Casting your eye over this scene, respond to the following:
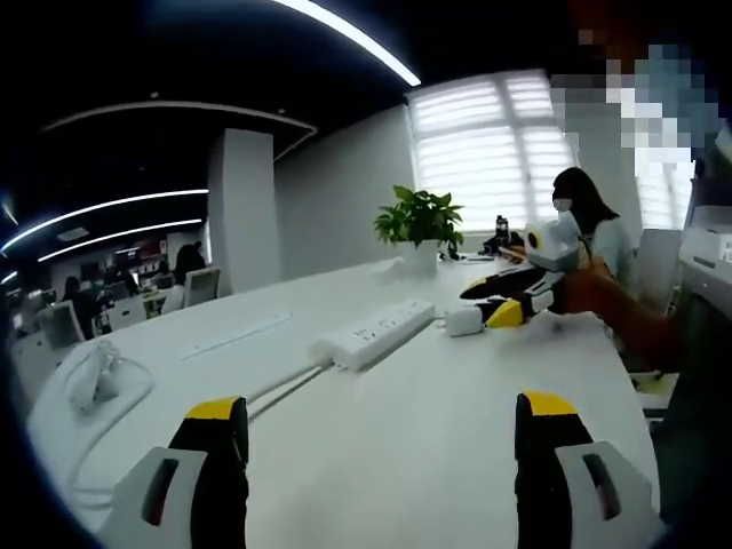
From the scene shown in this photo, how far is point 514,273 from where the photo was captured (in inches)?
12.93

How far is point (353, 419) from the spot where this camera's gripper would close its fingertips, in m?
0.083

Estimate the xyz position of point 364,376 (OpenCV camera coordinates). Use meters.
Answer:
(-0.013, 0.096, 0.247)

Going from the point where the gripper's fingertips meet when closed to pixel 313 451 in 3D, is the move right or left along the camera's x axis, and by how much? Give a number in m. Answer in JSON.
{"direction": "left", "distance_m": 0.043}

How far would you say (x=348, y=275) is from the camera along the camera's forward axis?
103.1 centimetres

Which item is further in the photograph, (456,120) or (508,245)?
(456,120)

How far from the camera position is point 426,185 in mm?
2387

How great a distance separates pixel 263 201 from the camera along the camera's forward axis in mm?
2851

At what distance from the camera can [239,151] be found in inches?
93.70

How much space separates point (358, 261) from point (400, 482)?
9.543 ft

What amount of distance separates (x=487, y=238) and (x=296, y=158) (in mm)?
3018

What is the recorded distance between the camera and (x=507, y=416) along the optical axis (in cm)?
15.2

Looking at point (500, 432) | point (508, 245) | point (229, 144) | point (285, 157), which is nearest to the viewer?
point (500, 432)

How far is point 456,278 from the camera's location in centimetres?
72.4

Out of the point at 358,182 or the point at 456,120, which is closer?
the point at 456,120

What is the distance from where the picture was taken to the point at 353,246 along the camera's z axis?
2.965 meters

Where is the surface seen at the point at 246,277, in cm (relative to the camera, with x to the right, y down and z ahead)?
(-166.9, -12.9, 280.6)

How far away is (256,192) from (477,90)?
2.925 meters

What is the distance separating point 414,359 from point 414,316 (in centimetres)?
9.0

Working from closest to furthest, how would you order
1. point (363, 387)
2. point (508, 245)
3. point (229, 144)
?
point (363, 387)
point (508, 245)
point (229, 144)

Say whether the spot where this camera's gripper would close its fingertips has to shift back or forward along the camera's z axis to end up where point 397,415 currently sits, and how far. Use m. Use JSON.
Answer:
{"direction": "forward", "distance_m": 0.055}

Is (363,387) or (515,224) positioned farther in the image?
(515,224)

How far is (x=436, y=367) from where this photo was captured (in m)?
0.248

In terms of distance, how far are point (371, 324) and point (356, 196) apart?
2.747 meters

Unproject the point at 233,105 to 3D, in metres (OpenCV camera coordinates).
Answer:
(-1.619, -2.067, 1.809)

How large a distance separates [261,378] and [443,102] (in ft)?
9.456

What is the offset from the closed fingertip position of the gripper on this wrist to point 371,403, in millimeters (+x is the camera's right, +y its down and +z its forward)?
(-2, 54, 76)
